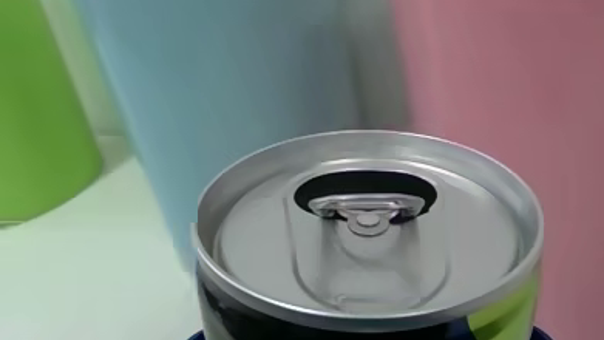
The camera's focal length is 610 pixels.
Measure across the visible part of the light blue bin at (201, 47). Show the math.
True span ~ 14.4 cm
Edge pixels: (120, 111), (336, 19)
Span in pixels = sqrt((336 - 120)**2 + (111 - 19)**2) = 235 px
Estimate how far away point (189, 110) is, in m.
0.343
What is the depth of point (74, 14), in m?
0.612
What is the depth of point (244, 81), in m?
0.339
